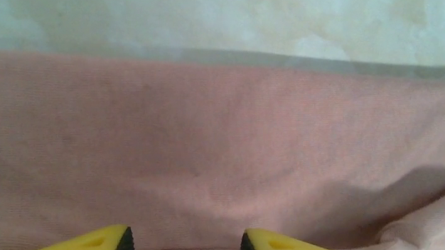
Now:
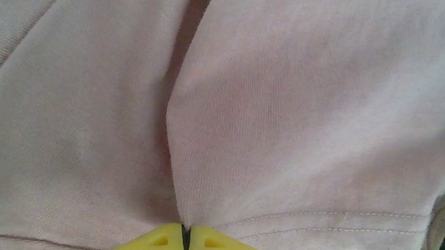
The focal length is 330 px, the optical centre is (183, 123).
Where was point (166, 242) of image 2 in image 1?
on the gripper
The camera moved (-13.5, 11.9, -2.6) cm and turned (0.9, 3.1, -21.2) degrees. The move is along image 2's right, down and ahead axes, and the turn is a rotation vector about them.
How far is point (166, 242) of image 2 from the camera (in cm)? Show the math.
Same point in image 1: it moves with the camera, so can't triangulate
Depth ≈ 8.2 cm
